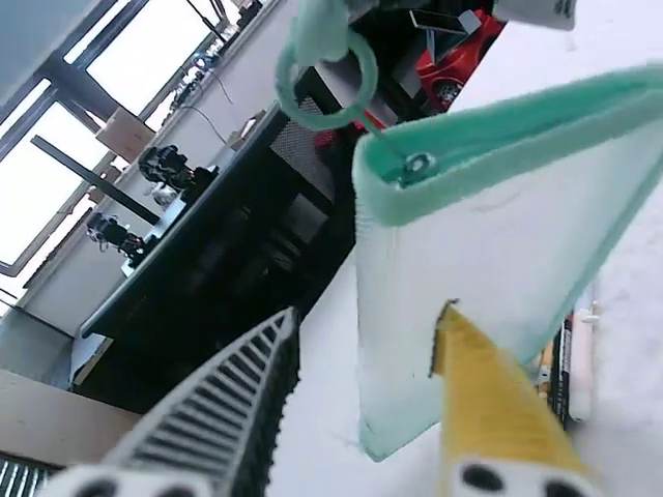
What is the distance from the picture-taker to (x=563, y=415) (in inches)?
10.90

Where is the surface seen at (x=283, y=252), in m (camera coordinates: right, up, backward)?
(-0.069, -0.004, -0.684)

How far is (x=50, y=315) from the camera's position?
5.725ft

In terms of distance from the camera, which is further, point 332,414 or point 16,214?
point 16,214

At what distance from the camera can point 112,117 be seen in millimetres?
1885

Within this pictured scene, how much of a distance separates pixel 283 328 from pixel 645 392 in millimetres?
238

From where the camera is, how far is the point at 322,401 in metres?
0.48

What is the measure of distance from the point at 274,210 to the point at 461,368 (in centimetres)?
57.7

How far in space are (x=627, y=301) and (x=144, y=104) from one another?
7.125 feet

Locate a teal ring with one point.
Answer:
[322,62]

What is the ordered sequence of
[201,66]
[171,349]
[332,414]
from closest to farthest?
[332,414] < [171,349] < [201,66]

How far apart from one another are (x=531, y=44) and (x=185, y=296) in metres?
0.58

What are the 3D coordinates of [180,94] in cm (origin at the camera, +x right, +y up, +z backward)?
(-62.7, 64.7, -196.6)

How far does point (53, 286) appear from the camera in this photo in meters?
1.75

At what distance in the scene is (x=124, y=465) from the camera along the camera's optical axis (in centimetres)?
7.9

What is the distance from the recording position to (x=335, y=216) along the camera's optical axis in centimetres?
72.3

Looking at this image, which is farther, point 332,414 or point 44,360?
point 44,360

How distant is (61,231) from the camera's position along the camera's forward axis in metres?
1.83
